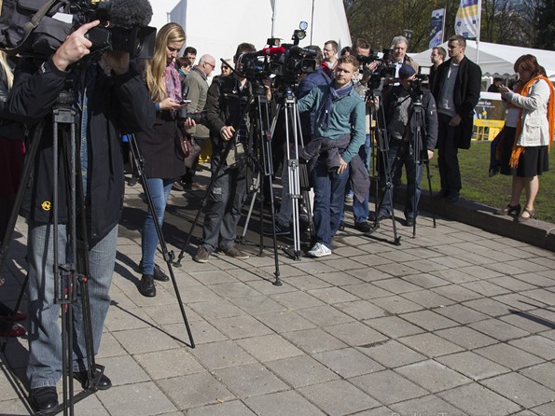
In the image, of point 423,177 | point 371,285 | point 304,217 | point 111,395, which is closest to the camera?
point 111,395

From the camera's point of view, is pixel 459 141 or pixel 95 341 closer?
pixel 95 341

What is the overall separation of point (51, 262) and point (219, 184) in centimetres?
305

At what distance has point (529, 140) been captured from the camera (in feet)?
25.2

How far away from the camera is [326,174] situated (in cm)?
658

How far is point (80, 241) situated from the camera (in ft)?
10.2

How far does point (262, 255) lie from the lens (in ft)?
20.9

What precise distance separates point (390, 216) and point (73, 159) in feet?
19.3

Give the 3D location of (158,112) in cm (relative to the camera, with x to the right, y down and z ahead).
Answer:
(-94, -76, 500)

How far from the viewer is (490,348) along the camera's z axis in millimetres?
4510

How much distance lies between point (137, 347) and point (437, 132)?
5.20 metres

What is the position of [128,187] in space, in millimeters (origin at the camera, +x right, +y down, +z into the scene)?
(-2175, -306, 9215)

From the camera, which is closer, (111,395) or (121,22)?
(121,22)

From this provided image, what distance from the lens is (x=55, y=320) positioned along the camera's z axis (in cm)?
313

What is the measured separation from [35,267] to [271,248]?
12.5 feet

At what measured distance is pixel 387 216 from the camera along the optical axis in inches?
317

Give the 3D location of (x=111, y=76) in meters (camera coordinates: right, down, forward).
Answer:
(-0.83, -0.66, 3.14)

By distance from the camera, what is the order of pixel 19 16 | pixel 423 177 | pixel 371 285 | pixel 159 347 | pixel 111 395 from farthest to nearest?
pixel 423 177
pixel 371 285
pixel 159 347
pixel 111 395
pixel 19 16

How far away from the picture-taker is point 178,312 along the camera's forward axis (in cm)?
467

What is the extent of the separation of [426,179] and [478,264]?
13.4ft

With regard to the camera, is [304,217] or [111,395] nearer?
[111,395]

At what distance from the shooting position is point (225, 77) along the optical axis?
19.9ft

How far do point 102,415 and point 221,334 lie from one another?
1.28 metres
